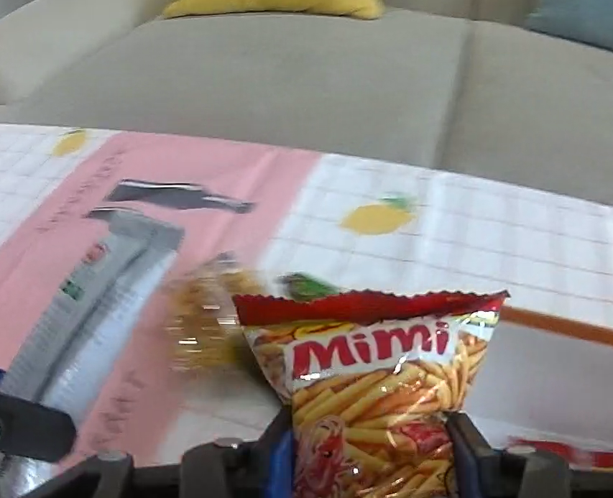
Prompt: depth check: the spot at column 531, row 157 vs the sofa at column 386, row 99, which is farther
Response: the sofa at column 386, row 99

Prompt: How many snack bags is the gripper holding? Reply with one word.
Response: One

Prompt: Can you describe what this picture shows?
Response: A gripper holds a red-topped Mimi snack bag above a table with a lemon-patterned cloth, with other packets on the table and a sofa behind it.

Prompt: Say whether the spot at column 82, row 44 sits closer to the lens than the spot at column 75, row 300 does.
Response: no

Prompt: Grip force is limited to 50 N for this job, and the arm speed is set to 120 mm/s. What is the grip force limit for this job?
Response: 50 N

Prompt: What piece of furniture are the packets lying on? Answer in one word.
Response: Table

